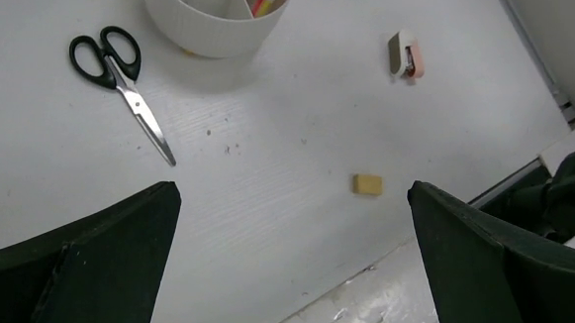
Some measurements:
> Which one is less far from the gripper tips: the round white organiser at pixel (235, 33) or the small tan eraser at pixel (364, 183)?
The round white organiser — that one's closer.
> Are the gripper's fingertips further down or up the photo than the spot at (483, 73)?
The gripper's fingertips are further down in the photo.
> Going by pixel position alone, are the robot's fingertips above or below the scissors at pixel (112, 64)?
In the camera image, the robot's fingertips are below the scissors at pixel (112, 64).
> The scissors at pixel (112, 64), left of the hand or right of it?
Pretty sure it's left.
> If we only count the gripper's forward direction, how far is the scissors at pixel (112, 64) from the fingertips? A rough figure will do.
23 cm ahead.
